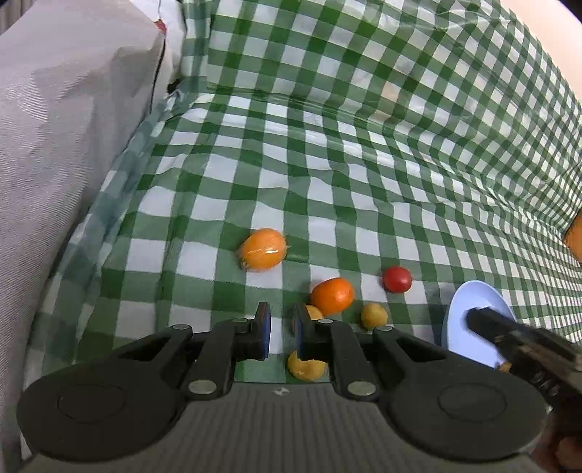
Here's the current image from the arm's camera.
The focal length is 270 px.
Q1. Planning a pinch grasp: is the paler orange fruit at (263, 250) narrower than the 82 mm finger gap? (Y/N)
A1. Y

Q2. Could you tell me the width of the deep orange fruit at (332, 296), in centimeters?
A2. My estimate is 3.8 cm.

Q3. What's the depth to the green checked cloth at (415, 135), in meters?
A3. I'd say 0.473 m.

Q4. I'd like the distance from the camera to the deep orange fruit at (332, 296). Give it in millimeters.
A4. The depth is 223 mm.

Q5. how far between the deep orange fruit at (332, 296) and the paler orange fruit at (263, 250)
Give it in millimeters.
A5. I get 70 mm.

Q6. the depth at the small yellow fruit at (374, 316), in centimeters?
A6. Close to 23.9 cm.

